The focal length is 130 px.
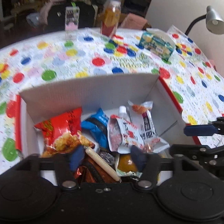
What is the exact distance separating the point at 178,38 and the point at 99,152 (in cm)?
86.5

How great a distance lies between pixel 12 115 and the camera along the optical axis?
0.24 meters

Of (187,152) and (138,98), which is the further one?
(138,98)

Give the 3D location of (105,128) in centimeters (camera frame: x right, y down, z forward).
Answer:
(-1.2, 3.2, 24.1)

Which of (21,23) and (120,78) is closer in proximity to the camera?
(120,78)

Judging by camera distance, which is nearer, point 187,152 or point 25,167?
point 25,167

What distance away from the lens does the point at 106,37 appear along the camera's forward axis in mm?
480

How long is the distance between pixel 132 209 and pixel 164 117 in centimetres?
24.8

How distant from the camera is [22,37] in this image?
1.61 m

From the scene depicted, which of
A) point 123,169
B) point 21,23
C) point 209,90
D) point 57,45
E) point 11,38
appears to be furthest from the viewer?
point 21,23

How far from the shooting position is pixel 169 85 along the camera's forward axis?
16.31 inches

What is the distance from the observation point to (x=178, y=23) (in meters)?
0.80

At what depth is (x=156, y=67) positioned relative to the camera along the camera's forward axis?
44.1 cm

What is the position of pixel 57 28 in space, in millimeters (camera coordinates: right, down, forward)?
(-759, -1210, 1433)

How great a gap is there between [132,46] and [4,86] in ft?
1.73

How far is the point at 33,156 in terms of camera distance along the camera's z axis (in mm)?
83

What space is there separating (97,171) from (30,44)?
0.53 meters

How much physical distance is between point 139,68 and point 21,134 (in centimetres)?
40.5

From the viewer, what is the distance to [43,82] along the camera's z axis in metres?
0.31

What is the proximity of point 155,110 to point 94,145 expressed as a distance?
0.16 meters

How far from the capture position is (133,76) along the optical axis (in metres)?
0.24

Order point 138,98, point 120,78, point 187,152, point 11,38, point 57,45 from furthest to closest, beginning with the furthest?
point 11,38
point 57,45
point 138,98
point 120,78
point 187,152

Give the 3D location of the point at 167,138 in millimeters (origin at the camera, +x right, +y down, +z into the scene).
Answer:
(126, 59, 265)
